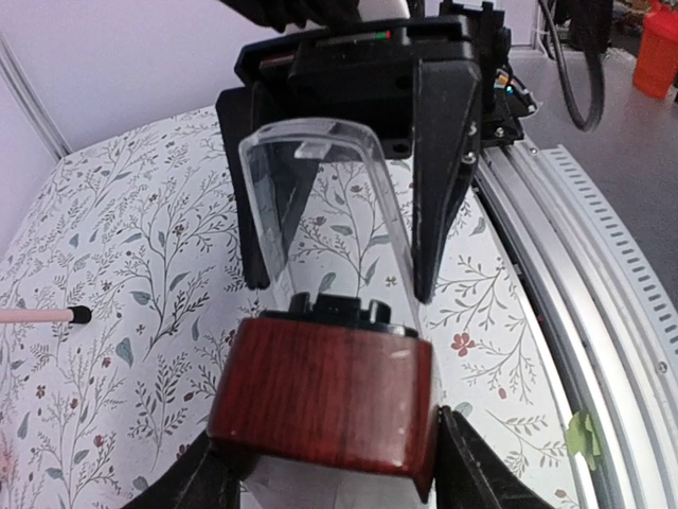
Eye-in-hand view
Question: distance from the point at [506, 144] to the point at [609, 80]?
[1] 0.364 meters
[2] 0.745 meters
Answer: [1]

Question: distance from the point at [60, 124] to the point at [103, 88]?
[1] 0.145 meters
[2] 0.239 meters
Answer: [1]

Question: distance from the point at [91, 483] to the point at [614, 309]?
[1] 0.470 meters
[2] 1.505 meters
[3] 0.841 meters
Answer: [1]

